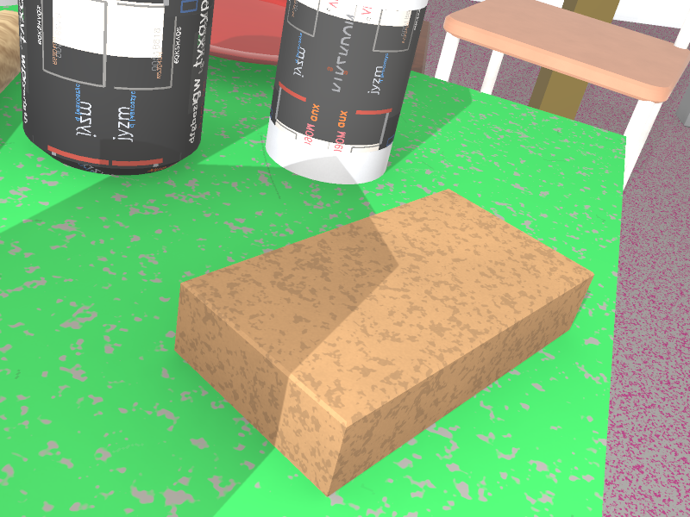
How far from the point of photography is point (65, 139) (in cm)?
27.1

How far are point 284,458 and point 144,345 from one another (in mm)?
54

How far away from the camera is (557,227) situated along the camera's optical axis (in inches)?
12.64

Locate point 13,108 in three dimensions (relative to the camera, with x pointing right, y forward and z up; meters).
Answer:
(-0.140, 0.316, 0.064)

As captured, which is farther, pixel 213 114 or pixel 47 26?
pixel 213 114

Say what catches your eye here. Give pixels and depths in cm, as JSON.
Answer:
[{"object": "box", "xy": [374, 328], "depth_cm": 19.5}]

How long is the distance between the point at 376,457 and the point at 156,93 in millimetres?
155

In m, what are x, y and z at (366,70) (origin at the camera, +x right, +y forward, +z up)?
(0.008, 0.289, 0.073)

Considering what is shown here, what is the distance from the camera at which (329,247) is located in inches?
8.82

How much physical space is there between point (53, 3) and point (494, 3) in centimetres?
149.7

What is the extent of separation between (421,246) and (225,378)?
77mm

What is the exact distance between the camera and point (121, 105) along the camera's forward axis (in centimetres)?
26.4

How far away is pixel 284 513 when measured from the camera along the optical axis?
17.1cm

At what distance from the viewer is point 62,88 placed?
0.856ft

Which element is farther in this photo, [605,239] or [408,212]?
[605,239]

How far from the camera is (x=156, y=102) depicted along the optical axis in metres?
0.27

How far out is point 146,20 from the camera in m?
0.25

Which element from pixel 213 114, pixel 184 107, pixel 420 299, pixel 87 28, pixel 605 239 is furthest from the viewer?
pixel 213 114
